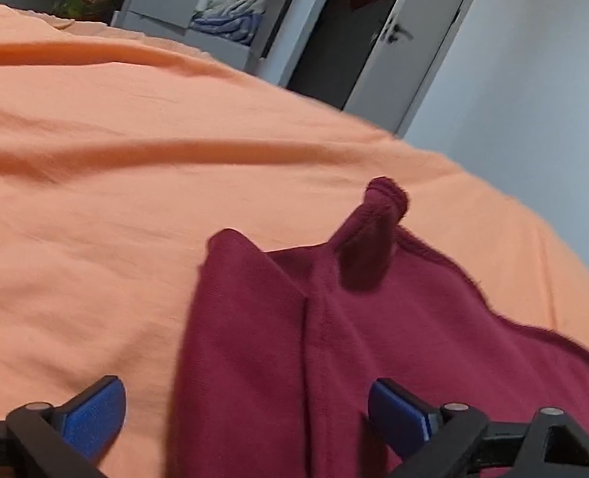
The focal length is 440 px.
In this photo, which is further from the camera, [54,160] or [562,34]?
[562,34]

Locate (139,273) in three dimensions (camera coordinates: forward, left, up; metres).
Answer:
(0.194, 0.071, -0.015)

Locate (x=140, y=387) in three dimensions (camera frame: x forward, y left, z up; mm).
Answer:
(147, 56, -54)

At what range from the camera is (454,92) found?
8.814ft

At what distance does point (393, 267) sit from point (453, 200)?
403mm

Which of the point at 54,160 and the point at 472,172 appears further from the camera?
the point at 472,172

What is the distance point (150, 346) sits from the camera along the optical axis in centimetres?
16.5

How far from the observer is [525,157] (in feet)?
7.014

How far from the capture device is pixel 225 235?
212mm

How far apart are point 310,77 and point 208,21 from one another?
115.8 cm

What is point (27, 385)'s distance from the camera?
0.125 meters

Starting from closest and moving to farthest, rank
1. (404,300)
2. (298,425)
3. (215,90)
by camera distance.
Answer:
(298,425)
(404,300)
(215,90)

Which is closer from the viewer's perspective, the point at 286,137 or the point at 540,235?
the point at 286,137

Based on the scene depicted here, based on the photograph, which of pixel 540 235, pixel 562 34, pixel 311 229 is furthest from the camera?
pixel 562 34

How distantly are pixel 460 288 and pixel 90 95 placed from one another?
1.103 feet

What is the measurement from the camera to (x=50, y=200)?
210 millimetres

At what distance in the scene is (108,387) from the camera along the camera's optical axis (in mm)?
117

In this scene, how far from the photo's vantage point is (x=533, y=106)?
84.40 inches

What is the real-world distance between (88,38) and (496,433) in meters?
0.562

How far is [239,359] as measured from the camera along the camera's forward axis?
15.9cm

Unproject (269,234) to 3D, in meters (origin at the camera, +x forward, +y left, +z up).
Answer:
(0.281, 0.016, 0.003)

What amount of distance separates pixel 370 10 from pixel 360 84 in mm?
1967

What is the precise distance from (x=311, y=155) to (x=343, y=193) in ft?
0.165
